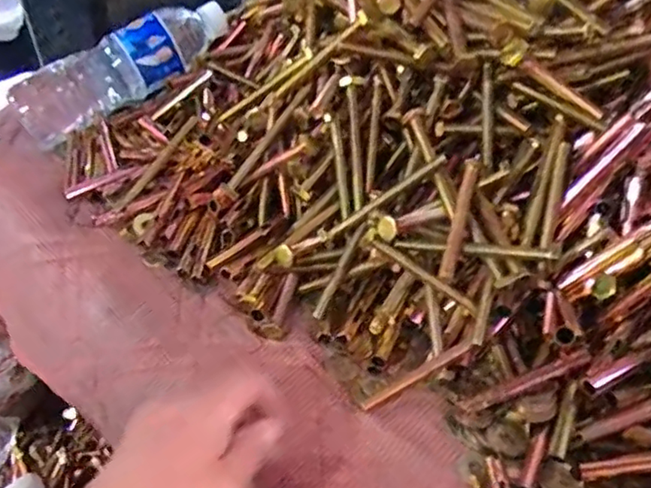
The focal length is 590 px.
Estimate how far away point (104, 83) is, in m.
0.550
